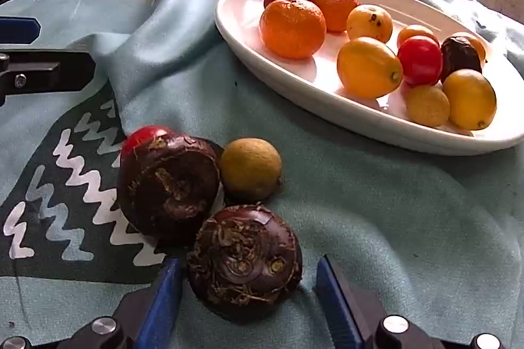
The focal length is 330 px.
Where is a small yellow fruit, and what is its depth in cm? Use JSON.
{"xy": [251, 163], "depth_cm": 12.9}
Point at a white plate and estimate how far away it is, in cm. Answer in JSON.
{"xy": [375, 117], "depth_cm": 13.5}
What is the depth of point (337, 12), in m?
0.23
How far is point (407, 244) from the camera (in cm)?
13.3
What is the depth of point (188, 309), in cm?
11.5
